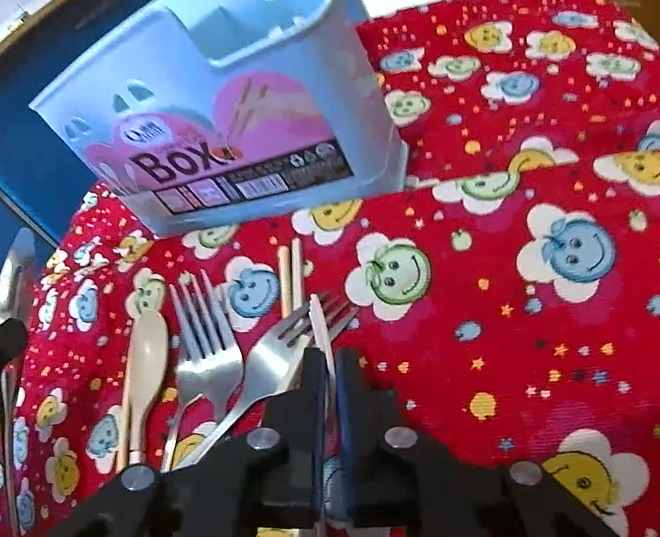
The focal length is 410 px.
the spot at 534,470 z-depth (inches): 2.6
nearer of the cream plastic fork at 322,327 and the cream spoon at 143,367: cream plastic fork
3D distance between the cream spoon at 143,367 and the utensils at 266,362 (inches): 3.1
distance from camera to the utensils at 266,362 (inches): 6.5
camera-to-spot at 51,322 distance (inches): 10.9
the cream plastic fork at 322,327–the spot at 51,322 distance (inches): 10.1
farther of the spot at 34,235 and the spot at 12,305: spot at 34,235
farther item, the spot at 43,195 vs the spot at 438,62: spot at 43,195
